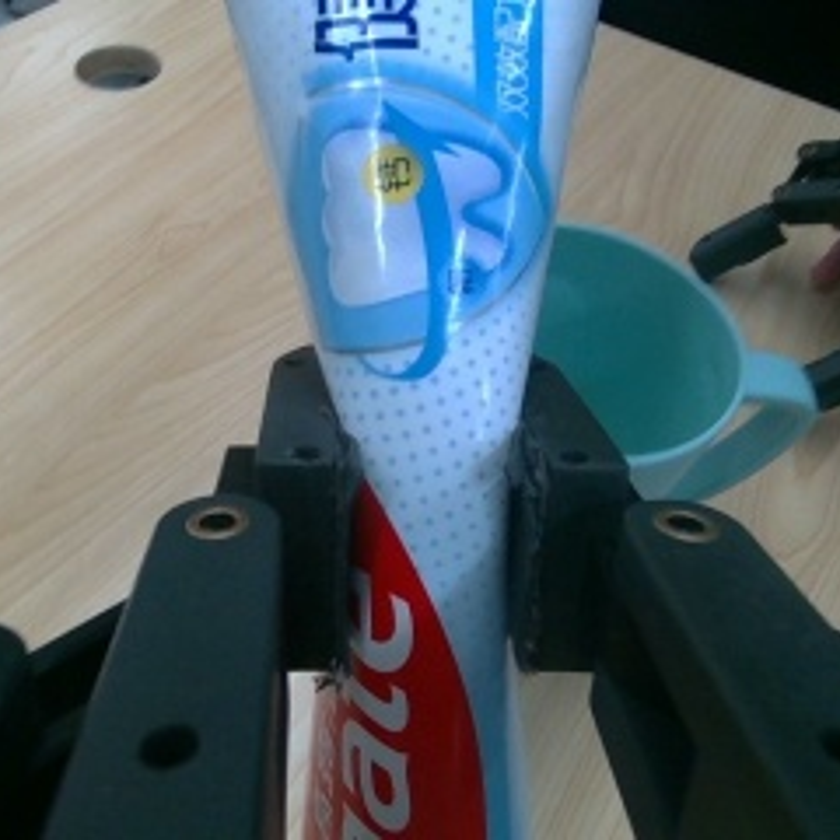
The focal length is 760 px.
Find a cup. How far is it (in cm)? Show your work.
Pixel: (652, 376)
Opposite edges: (569, 226), (750, 470)
Size in the image = √((750 - 569)² + (470 - 226)²) = 304 px
Actual size ≈ 9.3 cm
Distance = focal length · actual size / size in the image = 760 · 9.3 / 304 = 23.3 cm
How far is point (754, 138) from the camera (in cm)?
44.5
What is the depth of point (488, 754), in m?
0.089
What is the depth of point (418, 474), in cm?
8.7
